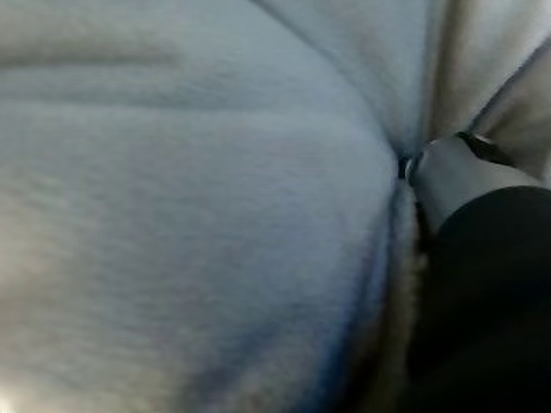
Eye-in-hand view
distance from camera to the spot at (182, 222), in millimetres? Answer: 57 mm
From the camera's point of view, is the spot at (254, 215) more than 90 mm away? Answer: No
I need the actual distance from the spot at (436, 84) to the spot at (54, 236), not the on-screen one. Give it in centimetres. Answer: 6.7 cm
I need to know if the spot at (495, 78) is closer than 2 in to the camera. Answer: No
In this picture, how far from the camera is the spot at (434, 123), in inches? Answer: 3.2 in
